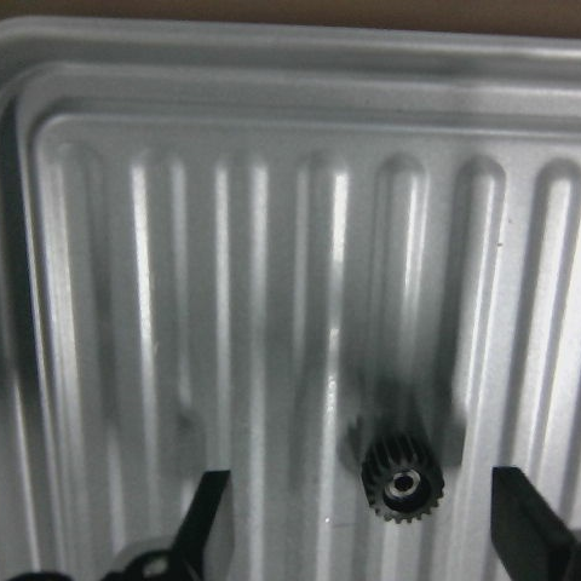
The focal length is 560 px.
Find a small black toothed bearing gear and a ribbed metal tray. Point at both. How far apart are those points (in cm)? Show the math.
Small black toothed bearing gear: pixel (403, 481), depth ≈ 15.5 cm
Ribbed metal tray: pixel (239, 248), depth ≈ 14.5 cm
Gap in the image plane ≈ 7.7 cm
Depth gap = 15.5 − 14.5 = 1.0 cm
Straight-line distance = √(gap in the image plane² + depth gap²) = √(7.7² + 1.0²) = 7.8 cm
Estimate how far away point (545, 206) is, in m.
0.14
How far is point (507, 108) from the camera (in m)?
0.14
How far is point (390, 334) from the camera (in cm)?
15.3
